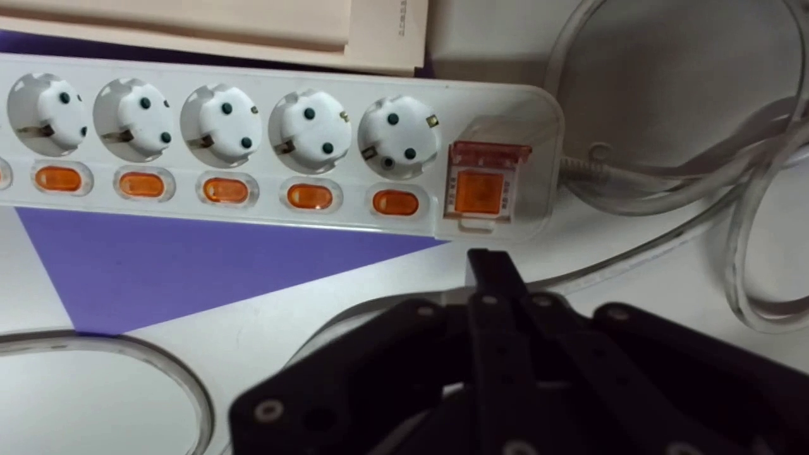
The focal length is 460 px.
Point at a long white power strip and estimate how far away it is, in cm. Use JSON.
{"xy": [181, 141], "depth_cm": 22.1}
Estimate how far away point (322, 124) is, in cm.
23.3
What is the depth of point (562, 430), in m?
0.083
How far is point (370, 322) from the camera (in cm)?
11.5
